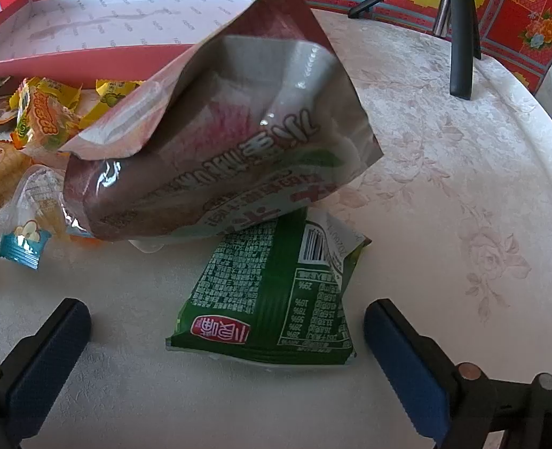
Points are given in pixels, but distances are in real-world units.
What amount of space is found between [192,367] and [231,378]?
0.55 inches

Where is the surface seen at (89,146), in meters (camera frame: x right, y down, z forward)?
(-0.041, -0.017, 0.063)

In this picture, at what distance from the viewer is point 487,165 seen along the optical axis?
0.586ft

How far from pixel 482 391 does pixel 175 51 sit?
0.632ft

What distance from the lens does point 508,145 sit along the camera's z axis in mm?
196

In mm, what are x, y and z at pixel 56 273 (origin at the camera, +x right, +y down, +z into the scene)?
(-86, 21, 108)

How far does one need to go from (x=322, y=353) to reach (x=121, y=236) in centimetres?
6.8

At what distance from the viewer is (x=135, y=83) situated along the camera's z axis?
158 millimetres

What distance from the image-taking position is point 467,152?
0.597ft

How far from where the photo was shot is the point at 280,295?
9.0 centimetres

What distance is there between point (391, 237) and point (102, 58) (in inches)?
7.08

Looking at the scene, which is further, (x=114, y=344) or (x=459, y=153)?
(x=459, y=153)

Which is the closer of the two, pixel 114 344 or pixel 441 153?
pixel 114 344

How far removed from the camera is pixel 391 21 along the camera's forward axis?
0.287 meters

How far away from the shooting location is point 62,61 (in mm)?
147

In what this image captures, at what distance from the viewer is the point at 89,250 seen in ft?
0.382

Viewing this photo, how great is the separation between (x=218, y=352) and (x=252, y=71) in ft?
0.248

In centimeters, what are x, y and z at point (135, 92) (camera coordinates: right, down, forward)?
(-2.9, -2.8, 6.0)

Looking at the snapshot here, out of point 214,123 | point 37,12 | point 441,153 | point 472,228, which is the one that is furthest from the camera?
point 37,12

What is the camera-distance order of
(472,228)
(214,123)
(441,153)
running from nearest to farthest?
1. (214,123)
2. (472,228)
3. (441,153)

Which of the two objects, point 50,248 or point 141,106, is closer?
point 141,106

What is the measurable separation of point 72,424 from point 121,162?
0.308ft

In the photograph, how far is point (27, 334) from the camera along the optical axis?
93mm
